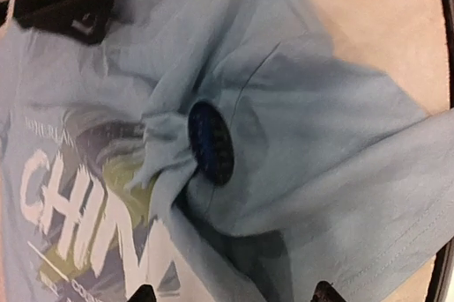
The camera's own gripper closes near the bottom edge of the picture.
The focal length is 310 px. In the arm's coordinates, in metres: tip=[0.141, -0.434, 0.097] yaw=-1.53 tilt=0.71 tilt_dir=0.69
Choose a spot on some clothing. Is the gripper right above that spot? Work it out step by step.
Clothing: pixel (349, 187)
Going straight down, the gripper lands at: (303, 242)
Error right in the picture ~ 0.028 m
Error up in the picture ~ 0.032 m
Picture right, in the arm's axes = (cos(yaw), sin(yaw)) = (cos(-1.53), sin(-1.53)) = (0.041, -0.999)
Picture up, in the arm's axes = (-sin(yaw), cos(yaw)) = (0.999, 0.041)
Move = error right * picture right + error up * picture up = 0.028 * (0.041, -0.999) + 0.032 * (0.999, 0.041) = (0.033, -0.027) m
Goal = tip + move = (0.141, -0.434) + (0.033, -0.027) = (0.174, -0.461) m
Distance to move = sqrt(0.033**2 + (-0.027)**2) = 0.043 m
Lined up (within 0.02 m)? 0.043 >= 0.02, so no
